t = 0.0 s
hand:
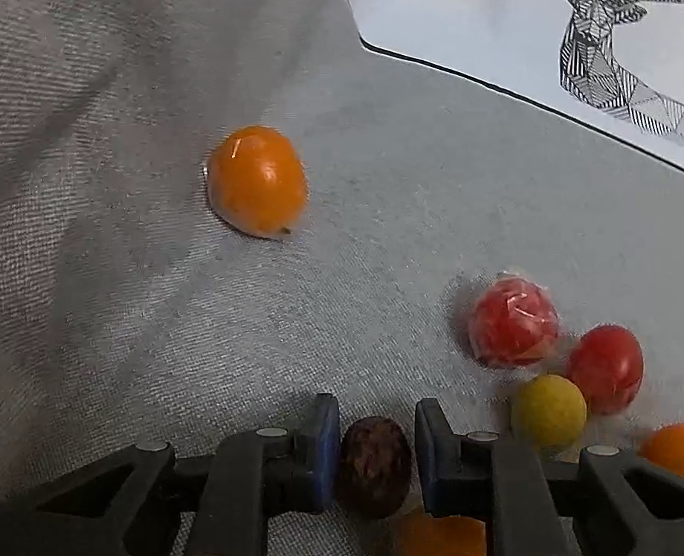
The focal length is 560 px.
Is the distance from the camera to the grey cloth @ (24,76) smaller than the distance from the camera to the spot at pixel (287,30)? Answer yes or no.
Yes.
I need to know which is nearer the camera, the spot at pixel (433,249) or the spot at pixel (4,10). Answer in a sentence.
From the camera's viewpoint, the closer of the spot at pixel (433,249) and the spot at pixel (4,10) is the spot at pixel (4,10).
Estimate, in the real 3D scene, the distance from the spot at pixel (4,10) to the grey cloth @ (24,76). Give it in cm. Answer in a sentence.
As the crow flies, the spot at pixel (4,10) to the grey cloth @ (24,76) is 1.7 cm.
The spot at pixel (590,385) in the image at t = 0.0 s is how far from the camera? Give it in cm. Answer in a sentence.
The camera sees the spot at pixel (590,385) in the image at t = 0.0 s at a depth of 18.1 cm.
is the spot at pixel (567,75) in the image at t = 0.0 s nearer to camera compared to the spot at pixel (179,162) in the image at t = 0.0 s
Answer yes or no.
No.
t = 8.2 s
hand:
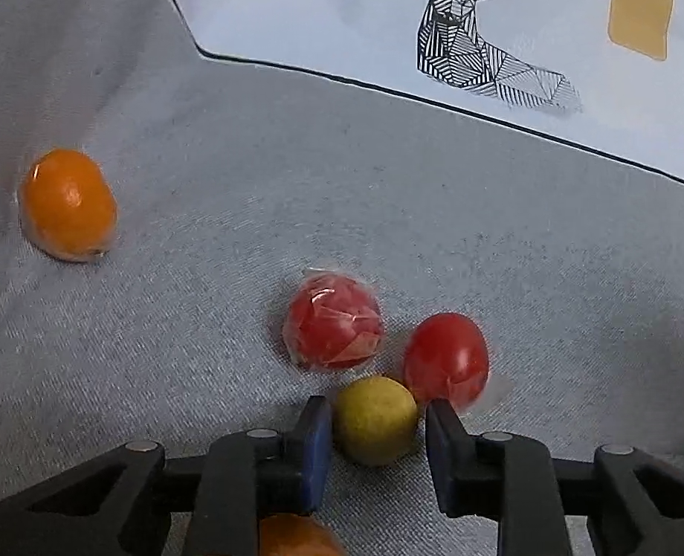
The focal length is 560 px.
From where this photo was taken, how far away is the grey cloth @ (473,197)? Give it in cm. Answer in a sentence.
The photo places the grey cloth @ (473,197) at a depth of 26.8 cm.
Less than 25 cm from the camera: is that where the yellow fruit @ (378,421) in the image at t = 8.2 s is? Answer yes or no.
Yes.
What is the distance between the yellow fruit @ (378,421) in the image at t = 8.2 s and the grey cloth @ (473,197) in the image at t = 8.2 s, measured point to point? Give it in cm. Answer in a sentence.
Measured in 3D, the distance from the yellow fruit @ (378,421) in the image at t = 8.2 s to the grey cloth @ (473,197) in the image at t = 8.2 s is 14.8 cm.
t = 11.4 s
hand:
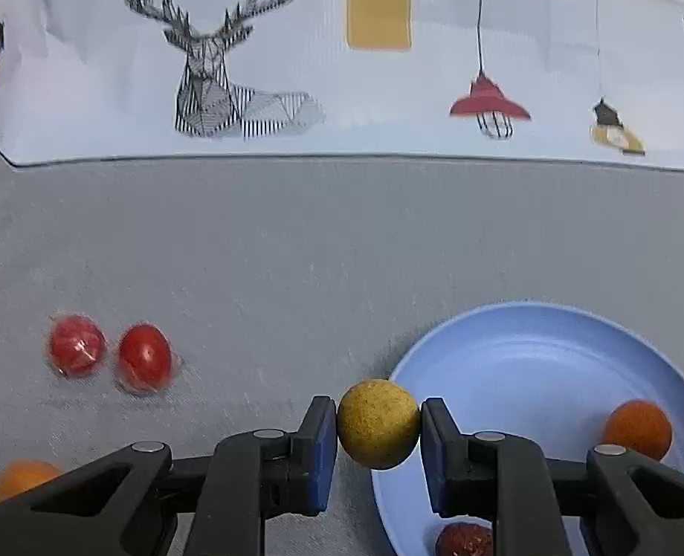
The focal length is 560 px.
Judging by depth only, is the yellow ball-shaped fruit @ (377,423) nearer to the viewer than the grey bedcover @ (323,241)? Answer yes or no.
Yes.
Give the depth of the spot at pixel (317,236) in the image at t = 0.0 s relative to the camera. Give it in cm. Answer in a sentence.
Seen from the camera, the spot at pixel (317,236) in the image at t = 0.0 s lies at a depth of 22.3 cm.
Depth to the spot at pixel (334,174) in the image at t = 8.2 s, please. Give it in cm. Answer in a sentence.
The camera is separated from the spot at pixel (334,174) in the image at t = 8.2 s by 25.5 cm.
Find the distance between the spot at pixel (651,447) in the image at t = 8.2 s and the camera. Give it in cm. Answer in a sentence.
In camera coordinates, the spot at pixel (651,447) in the image at t = 8.2 s has a depth of 19.1 cm.
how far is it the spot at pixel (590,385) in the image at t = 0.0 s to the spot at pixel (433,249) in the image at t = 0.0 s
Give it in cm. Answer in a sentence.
The direct distance between the spot at pixel (590,385) in the image at t = 0.0 s and the spot at pixel (433,249) in the image at t = 0.0 s works out to 8.6 cm.
